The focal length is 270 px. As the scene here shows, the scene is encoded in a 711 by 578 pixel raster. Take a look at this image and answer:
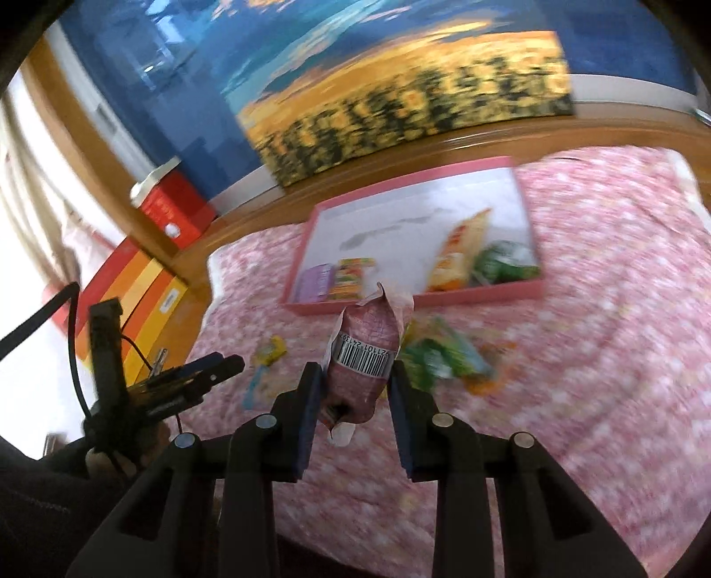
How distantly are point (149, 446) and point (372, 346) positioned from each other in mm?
220

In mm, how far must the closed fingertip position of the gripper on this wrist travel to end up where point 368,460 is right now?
100

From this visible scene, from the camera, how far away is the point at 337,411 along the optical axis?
0.111 m

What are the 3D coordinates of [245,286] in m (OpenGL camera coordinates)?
(-0.188, 0.020, -0.436)

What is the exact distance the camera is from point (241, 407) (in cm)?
27.9

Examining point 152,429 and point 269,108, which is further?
point 269,108

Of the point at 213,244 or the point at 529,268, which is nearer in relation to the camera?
the point at 529,268

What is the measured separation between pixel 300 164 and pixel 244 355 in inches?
12.20

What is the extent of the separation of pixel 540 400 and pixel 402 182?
0.963 ft

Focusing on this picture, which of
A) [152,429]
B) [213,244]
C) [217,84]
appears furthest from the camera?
[213,244]

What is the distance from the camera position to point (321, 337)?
0.950 ft

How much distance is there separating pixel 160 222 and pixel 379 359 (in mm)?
746

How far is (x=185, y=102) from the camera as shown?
0.469 metres

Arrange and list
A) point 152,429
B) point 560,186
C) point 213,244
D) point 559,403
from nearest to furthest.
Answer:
1. point 559,403
2. point 152,429
3. point 560,186
4. point 213,244

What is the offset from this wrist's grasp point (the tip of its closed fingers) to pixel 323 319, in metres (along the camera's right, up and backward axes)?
(-0.038, 0.013, -0.175)

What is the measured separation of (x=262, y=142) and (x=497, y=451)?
491 mm

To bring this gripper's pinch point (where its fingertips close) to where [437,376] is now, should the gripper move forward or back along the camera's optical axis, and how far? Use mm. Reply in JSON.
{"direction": "forward", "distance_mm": 48}

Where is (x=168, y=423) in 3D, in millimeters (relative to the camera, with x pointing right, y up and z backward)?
(-274, -183, -298)

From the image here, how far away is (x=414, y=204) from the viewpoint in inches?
12.92

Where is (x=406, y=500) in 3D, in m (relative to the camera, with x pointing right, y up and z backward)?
(0.034, -0.137, -0.146)

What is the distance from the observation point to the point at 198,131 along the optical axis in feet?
1.726

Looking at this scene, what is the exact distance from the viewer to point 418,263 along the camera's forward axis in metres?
0.280

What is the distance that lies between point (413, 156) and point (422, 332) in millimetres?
230

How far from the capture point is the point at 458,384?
0.190 m

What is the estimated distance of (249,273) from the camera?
17.85 inches

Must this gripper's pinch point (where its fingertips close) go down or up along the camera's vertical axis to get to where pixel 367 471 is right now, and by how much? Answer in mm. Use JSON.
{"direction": "down", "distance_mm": 93}

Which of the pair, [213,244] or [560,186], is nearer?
[560,186]
